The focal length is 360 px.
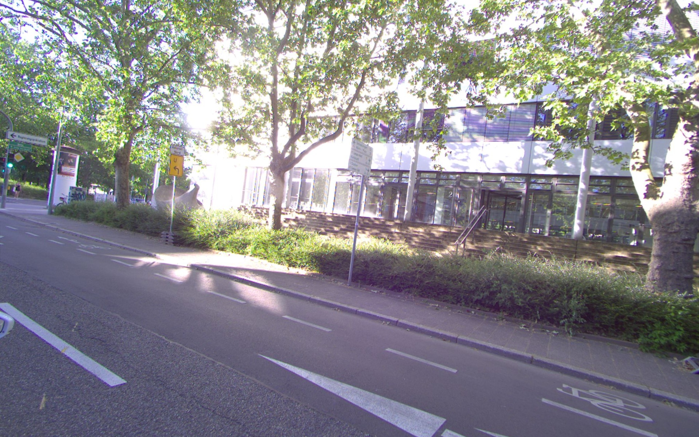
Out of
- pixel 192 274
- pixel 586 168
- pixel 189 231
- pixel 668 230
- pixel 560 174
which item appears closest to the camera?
pixel 668 230

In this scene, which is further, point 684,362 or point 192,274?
point 192,274

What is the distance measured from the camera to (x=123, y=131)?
14.9 m

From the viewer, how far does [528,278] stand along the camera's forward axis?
783 centimetres

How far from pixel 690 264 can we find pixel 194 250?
13.1 metres

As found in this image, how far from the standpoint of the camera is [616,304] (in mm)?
6569

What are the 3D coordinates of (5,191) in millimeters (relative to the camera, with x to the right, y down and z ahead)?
(-34204, -3499, 35526)

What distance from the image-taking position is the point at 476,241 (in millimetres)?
15389

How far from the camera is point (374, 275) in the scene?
9.15 metres

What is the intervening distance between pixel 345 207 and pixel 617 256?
1732 centimetres

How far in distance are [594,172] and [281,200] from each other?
50.4 ft

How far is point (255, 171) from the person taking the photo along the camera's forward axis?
104 ft

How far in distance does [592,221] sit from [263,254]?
49349mm

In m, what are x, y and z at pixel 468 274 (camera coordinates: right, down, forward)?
(2.71, 1.03, 8.35)

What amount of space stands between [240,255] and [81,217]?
451 inches

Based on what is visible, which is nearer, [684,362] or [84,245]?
[684,362]

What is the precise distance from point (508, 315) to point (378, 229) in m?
10.7

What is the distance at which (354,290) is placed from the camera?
8.75 meters

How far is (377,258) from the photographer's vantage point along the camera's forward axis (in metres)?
9.62

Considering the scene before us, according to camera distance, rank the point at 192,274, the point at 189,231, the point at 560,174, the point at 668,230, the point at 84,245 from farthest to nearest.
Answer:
1. the point at 560,174
2. the point at 189,231
3. the point at 84,245
4. the point at 192,274
5. the point at 668,230

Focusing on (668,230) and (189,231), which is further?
(189,231)

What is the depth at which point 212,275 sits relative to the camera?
29.7 feet

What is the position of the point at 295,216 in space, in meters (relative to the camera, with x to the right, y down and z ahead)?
(-3.22, -0.63, 20.92)
